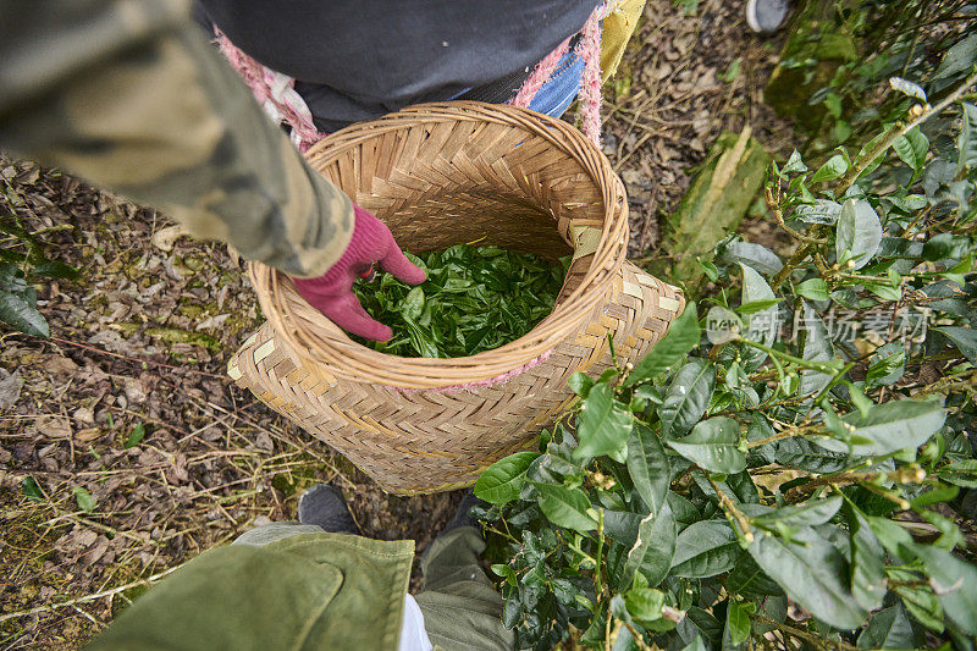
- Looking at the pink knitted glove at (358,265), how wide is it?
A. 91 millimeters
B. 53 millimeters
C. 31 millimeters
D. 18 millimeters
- A.
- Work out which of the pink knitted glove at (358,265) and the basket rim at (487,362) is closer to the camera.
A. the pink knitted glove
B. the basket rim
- B.
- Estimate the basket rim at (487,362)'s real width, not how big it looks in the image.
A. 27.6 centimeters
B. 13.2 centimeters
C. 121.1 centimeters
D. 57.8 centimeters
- A.
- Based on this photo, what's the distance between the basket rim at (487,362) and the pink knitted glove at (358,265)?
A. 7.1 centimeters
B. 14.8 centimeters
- B.
